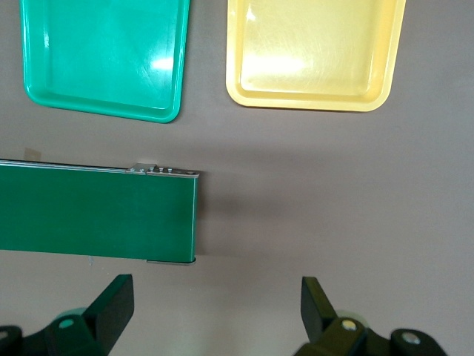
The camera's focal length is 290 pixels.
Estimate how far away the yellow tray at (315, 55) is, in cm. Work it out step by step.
True size ≈ 26.5 cm
Edge pixels: (227, 55), (395, 55)
Size in the image = 395 - 227 = 168 px
Distance from the camera = focal length × true size / size in the image = 290 × 26.5 / 168 = 45.7 cm
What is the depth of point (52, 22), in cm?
45.7
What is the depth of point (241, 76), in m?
0.476
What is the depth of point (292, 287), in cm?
57.9
